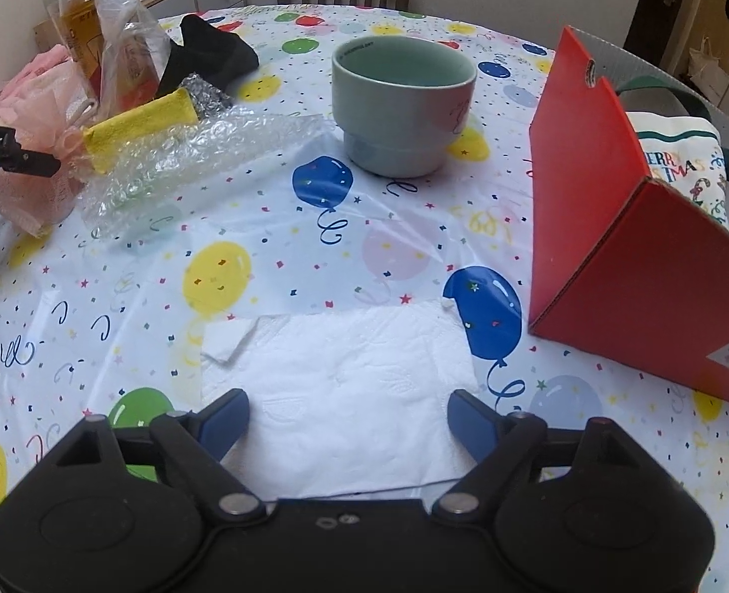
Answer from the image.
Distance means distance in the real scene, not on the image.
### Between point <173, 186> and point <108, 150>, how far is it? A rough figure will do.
Approx. 9 centimeters.

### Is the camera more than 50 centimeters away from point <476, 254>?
Nope.

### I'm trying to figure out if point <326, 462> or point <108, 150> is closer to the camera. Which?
Point <326, 462>.

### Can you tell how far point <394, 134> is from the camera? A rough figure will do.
Approx. 19 centimeters.

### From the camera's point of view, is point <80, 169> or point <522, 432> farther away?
Point <80, 169>.

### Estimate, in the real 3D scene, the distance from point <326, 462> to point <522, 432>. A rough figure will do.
Approx. 9 centimeters.

